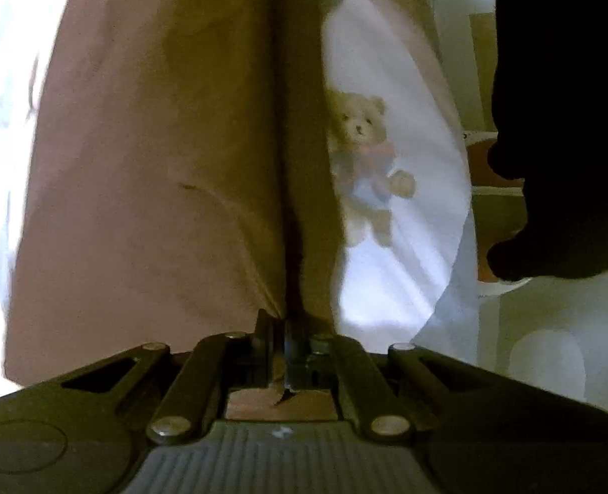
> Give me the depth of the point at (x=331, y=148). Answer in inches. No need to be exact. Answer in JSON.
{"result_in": 8}
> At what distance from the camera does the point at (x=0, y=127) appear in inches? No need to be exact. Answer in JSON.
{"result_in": 17}
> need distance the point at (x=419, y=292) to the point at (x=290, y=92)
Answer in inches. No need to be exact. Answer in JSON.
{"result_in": 5}
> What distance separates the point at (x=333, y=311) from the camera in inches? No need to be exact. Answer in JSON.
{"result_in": 7}
